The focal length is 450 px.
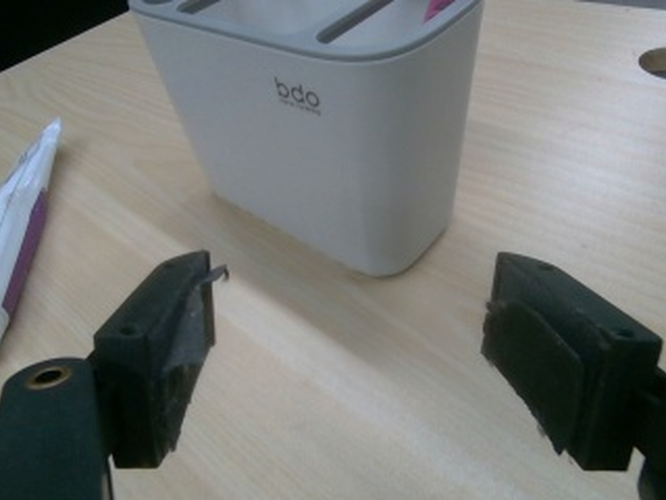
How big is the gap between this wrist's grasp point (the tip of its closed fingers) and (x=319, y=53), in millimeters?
73

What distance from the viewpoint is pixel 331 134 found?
164 mm

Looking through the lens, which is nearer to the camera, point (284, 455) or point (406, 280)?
point (284, 455)

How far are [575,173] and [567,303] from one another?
209 millimetres

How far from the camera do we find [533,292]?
86 millimetres

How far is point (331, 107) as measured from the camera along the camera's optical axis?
0.15 m

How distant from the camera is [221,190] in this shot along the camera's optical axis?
26.3 cm

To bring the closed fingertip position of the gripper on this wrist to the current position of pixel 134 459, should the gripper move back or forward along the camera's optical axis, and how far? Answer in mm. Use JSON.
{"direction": "back", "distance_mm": 43}

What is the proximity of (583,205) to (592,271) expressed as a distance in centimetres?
4.5

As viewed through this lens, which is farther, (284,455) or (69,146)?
(69,146)

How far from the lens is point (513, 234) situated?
0.761 feet

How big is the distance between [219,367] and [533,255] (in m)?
0.16

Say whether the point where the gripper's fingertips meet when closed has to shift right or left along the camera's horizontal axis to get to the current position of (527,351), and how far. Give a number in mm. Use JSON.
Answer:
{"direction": "right", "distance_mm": 34}

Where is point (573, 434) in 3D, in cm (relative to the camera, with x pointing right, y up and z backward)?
(3.9, -3.0, -7.5)

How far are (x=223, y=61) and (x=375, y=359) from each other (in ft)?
0.45

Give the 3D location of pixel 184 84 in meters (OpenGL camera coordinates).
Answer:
(-0.069, 0.077, -0.207)

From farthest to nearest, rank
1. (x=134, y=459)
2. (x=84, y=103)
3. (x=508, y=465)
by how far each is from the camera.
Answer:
(x=84, y=103), (x=508, y=465), (x=134, y=459)

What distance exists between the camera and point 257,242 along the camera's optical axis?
0.25 m

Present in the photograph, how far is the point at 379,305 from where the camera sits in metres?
0.21

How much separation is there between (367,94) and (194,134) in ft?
0.41

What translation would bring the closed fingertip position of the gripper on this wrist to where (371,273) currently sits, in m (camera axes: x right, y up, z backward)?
(0.015, -0.005, -0.104)

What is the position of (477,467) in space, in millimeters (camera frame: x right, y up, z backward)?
(51, -77, -162)

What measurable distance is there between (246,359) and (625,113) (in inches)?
10.66

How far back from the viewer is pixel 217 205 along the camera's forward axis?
27.0 cm

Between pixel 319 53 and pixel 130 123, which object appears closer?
pixel 319 53

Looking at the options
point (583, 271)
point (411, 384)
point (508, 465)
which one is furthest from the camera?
point (583, 271)

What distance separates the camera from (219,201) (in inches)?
10.76
